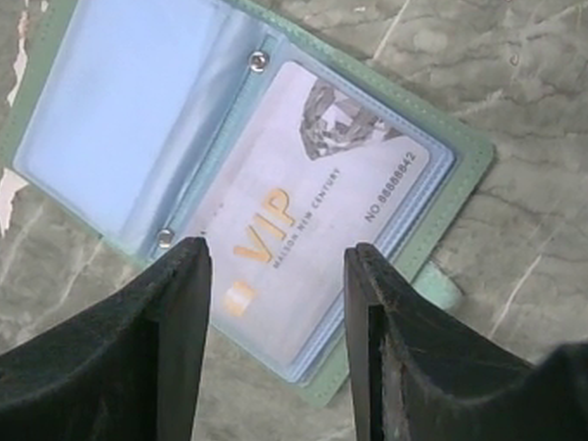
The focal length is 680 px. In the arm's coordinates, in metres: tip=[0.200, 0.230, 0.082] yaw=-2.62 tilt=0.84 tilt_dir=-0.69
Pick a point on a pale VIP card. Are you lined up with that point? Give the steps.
Pale VIP card: at (317, 173)
Spot straight below the gripper: (369, 207)
Error right in the picture: about -0.018 m
Error up in the picture: about 0.009 m
Picture right, in the arm's axes = (cos(yaw), sin(yaw)) = (cos(-2.62), sin(-2.62)) = (-0.867, -0.498)
Picture up, in the arm's axes = (-sin(yaw), cos(yaw)) = (0.498, -0.867)
Move = error right * picture right + error up * picture up = -0.018 * (-0.867, -0.498) + 0.009 * (0.498, -0.867) = (0.020, 0.001) m
Goal = tip + move = (0.200, 0.230) + (0.020, 0.001) = (0.220, 0.231) m
Length of the move = sqrt(0.020^2 + 0.001^2) = 0.02002 m
Lined up (within 0.02 m)? 0.02002 >= 0.02, so no
